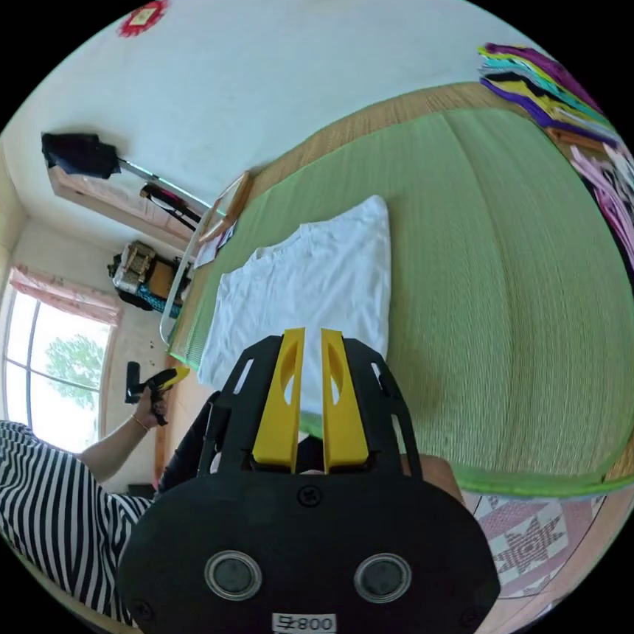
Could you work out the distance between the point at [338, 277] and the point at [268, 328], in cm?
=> Straight line: 24.1cm.
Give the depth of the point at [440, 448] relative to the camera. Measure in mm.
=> Approximately 226mm.
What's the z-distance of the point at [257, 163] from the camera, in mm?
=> Depth: 1140mm.
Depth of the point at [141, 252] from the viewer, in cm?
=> Roughly 214.1cm from the viewpoint.
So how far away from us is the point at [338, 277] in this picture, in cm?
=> Around 45.5cm.
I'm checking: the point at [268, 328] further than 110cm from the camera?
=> no
